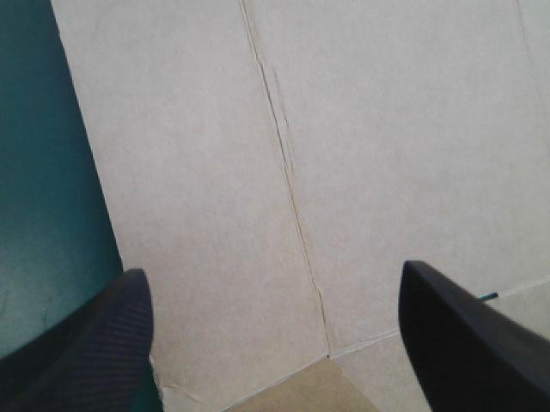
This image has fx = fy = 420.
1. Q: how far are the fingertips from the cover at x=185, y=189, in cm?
approximately 13.5 cm
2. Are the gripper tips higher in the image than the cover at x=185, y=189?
no
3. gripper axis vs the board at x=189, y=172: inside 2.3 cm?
no
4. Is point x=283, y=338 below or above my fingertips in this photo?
below
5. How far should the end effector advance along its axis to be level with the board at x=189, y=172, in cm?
approximately 12.9 cm
